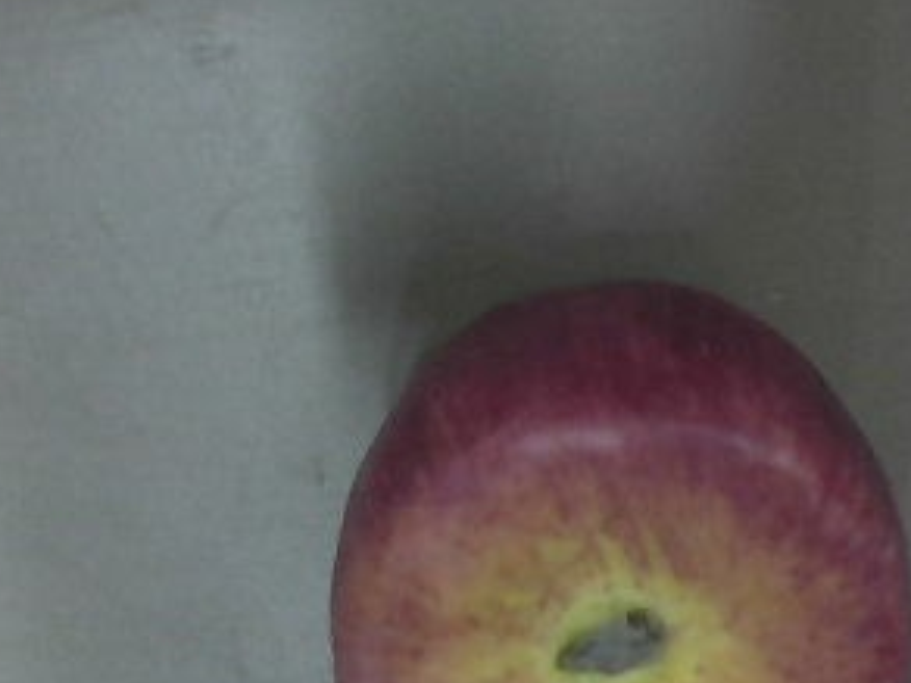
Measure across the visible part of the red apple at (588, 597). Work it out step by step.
Actual span: about 6.8 cm
Opposite edges: (335, 597), (909, 597)
Span in pixels = 909 - 335 = 574 px
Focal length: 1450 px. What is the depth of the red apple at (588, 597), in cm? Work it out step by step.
Distance = focal length * actual span / span in pixels = 1450 * 6.8 / 574 = 17.2 cm
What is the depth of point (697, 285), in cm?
21.8
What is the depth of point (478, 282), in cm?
21.7
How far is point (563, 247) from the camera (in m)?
0.216
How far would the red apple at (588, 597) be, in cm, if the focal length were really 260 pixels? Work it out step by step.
Distance = focal length * actual span / span in pixels = 260 * 6.8 / 574 = 3.1 cm
